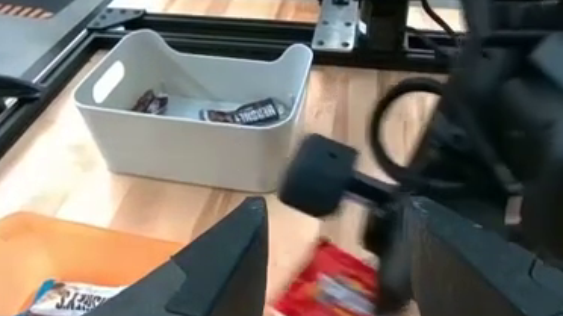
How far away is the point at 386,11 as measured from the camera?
0.554 m

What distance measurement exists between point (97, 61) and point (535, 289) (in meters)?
0.621

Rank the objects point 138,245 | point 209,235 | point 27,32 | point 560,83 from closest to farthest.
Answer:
point 209,235 < point 560,83 < point 138,245 < point 27,32

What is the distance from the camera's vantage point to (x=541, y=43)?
0.195 m

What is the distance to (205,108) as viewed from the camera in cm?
52.9

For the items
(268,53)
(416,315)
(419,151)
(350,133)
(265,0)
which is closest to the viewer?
(419,151)

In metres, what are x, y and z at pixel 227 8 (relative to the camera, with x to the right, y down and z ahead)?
(-0.078, -0.218, 0.702)

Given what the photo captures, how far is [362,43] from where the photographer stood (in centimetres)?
59.0

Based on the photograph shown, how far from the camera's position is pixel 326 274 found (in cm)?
37.5

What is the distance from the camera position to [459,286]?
0.079m

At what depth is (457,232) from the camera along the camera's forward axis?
86 millimetres

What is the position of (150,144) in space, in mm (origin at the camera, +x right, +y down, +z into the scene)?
(-111, -12, 418)

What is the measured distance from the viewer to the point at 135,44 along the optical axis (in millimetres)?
500

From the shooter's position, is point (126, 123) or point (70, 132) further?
point (70, 132)

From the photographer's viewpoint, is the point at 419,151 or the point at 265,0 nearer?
the point at 419,151

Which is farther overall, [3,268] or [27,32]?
[27,32]

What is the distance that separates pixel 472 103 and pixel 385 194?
0.280ft

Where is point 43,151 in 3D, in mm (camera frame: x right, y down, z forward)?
(-235, -7, 487)

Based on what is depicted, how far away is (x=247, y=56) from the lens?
0.599 m

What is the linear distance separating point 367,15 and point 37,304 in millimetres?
440

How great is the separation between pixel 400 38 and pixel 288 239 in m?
0.301

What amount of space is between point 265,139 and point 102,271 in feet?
0.494

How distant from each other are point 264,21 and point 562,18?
1.576 ft
